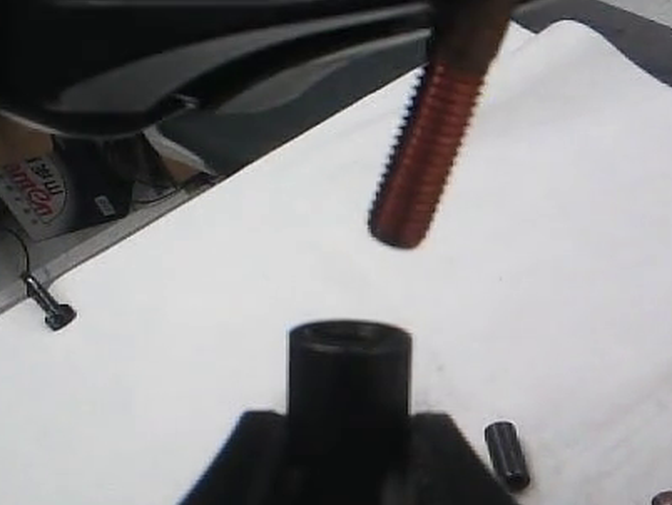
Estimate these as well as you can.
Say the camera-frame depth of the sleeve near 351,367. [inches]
4.2 inches
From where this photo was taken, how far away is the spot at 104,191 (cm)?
211.0 centimeters
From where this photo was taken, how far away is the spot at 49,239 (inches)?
86.0 inches
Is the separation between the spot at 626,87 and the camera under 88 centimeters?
yes
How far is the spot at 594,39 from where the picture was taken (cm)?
67.4 centimeters
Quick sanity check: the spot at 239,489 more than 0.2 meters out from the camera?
no
